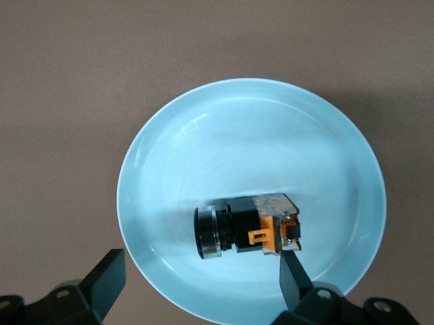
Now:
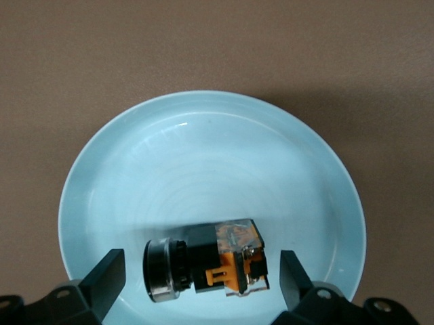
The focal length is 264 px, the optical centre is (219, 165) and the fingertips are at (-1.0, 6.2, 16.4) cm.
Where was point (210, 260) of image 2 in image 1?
[252, 223]
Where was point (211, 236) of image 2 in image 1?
[250, 205]
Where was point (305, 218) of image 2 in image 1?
[332, 195]
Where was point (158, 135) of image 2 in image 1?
[205, 117]
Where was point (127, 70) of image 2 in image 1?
[180, 59]
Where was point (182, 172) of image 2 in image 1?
[224, 150]
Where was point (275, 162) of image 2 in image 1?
[308, 145]
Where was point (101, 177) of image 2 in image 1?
[152, 153]
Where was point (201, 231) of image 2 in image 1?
[241, 201]
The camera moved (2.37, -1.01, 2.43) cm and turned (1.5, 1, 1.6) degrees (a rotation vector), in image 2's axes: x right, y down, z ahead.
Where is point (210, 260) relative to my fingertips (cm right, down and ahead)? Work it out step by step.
Match in image 1: (252, 223)
Lens distortion: small
Corrected for the turn = (252, 223) rotated by (-1.5, -1, -1.6) degrees = (249, 229)
Parallax in x = 249 - 210 = 39 px
Pixels from centre = 249 - 219 = 30 px
Depth = (focal length · move right - pixels from centre · move ahead) / parallax = (264 · 2.37 - 30 · 2.43) / 39 = (625.68 - 72.9) / 39 = 552.78 / 39 = 14.2 cm
Right of the camera = (x - centre x) · depth / focal length = (210 - 219) · 14.2 / 264 = -0.5 cm
Down from the camera = (y - centre y) · depth / focal length = (260 - 165) · 14.2 / 264 = 5.1 cm
Offset = (right, down, depth) - fingertips = (-0.5, 5.1, 14.2) - (-1.0, 6.2, 16.4) = (0.5, -1.1, -2.2) cm
Between the fingers? maybe
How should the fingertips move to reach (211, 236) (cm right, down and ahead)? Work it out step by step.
Match in image 1: (250, 205)
Lens distortion: small
Corrected for the turn = (250, 205) rotated by (-1.5, -1, -1.6) degrees = (247, 211)
Parallax in x = 247 - 211 = 36 px
Pixels from centre = 247 - 219 = 28 px
Depth = (focal length · move right - pixels from centre · move ahead) / parallax = (264 · 2.37 - 28 · 2.43) / 36 = (625.68 - 68.04) / 36 = 557.64 / 36 = 15.5 cm
Right of the camera = (x - centre x) · depth / focal length = (211 - 219) · 15.5 / 264 = -0.5 cm
Down from the camera = (y - centre y) · depth / focal length = (236 - 165) · 15.5 / 264 = 4.2 cm
Offset = (right, down, depth) - fingertips = (-0.5, 4.2, 15.5) - (-1.0, 6.2, 16.4) = (0.5, -2.0, -0.9) cm
Between the fingers? no
